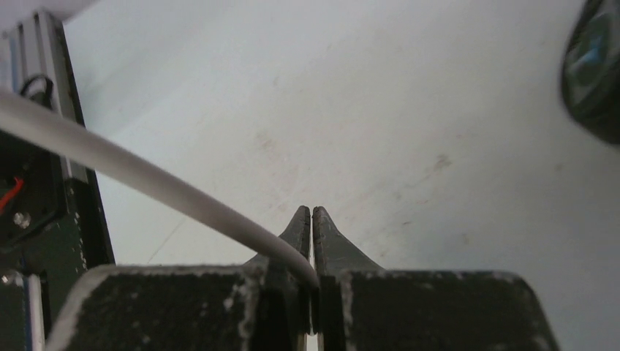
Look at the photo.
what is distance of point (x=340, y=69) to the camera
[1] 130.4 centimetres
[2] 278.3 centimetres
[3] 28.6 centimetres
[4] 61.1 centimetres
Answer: [3]
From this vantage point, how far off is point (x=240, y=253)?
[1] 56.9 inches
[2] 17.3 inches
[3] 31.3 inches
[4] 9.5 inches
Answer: [4]
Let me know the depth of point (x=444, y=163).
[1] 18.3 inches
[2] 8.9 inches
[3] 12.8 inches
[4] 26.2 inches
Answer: [2]
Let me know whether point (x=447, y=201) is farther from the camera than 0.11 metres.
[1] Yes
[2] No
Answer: [1]
